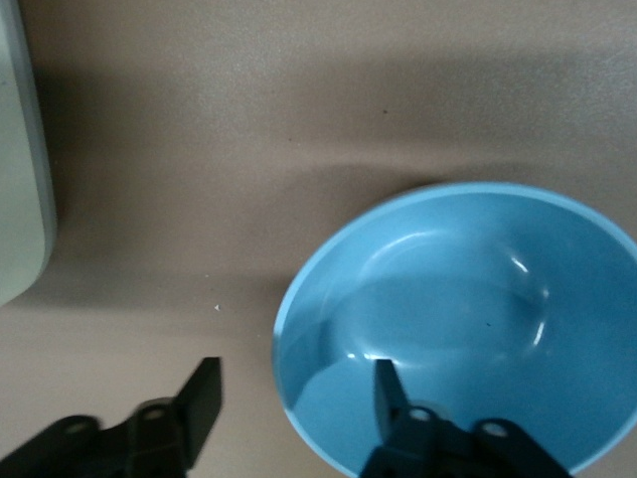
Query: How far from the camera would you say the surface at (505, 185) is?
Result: Measured from the camera, the surface at (505, 185) is 131 millimeters away.
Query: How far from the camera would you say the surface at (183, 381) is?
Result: Measured from the camera, the surface at (183, 381) is 212 millimeters away.
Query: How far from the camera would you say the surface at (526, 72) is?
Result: Measured from the camera, the surface at (526, 72) is 147 millimeters away.
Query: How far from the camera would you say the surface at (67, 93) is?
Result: Measured from the camera, the surface at (67, 93) is 161 millimeters away.
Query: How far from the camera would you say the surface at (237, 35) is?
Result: Measured from the camera, the surface at (237, 35) is 149 millimeters away.
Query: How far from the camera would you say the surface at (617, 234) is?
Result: Measured from the camera, the surface at (617, 234) is 128 millimeters away.
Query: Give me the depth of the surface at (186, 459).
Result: In camera coordinates, the surface at (186, 459) has a depth of 119 millimeters.
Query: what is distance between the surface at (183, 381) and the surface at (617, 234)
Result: The estimated distance from the surface at (617, 234) to the surface at (183, 381) is 208 millimeters.
